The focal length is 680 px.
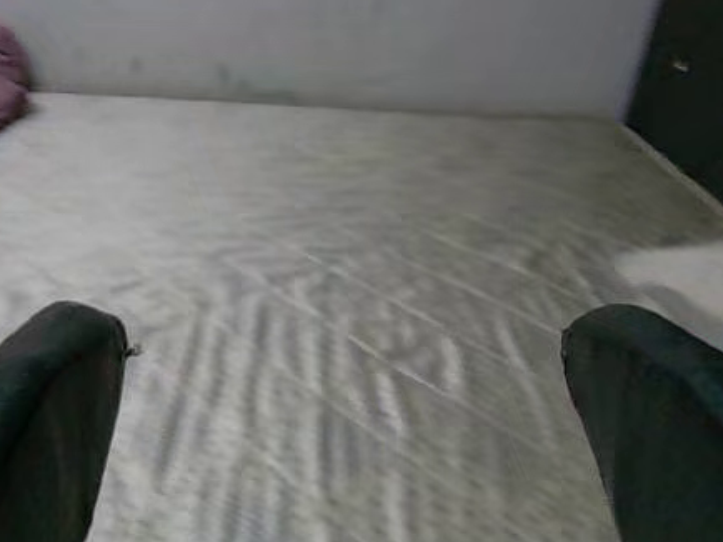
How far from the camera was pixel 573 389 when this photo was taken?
10.8 centimetres

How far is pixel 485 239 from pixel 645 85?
2.122 ft

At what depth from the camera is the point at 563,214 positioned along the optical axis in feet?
3.520

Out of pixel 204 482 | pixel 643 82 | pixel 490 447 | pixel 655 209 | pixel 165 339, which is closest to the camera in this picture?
pixel 204 482

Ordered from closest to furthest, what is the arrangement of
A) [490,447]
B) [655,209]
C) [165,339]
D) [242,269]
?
[490,447] → [165,339] → [242,269] → [655,209]

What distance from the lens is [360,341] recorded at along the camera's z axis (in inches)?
28.99

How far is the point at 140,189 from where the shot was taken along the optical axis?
3.343ft

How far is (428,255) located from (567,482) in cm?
38.9

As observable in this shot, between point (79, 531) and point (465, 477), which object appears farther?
point (465, 477)

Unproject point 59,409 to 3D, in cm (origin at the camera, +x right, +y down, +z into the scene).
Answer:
(-3.5, 1.6, 7.5)

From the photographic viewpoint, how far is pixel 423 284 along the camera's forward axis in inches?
33.68

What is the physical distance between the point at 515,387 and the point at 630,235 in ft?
1.435

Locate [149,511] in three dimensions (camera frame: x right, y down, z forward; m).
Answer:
(-0.165, 0.187, 0.514)

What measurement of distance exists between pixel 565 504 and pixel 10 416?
1.879 feet

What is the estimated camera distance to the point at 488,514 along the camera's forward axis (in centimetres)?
55.2

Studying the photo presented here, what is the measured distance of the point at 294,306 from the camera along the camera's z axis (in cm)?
78.5

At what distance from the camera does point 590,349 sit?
101mm

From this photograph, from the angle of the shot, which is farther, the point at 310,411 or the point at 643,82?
the point at 643,82

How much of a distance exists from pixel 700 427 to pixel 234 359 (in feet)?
2.090

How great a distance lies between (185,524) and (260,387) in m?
0.170

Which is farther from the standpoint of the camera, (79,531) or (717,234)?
(717,234)

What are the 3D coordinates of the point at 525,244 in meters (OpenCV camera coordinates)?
(0.225, -0.036, 0.972)

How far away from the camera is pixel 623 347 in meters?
0.092
